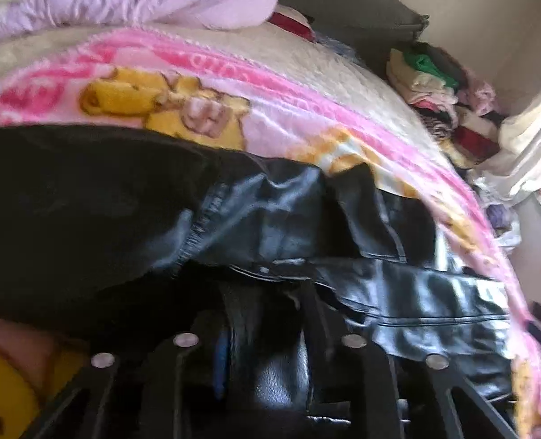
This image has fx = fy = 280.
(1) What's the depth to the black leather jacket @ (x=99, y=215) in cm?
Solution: 13.7
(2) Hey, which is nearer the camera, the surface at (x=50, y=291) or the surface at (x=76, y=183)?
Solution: surface at (x=50, y=291)
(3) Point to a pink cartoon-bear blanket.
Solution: (x=197, y=72)
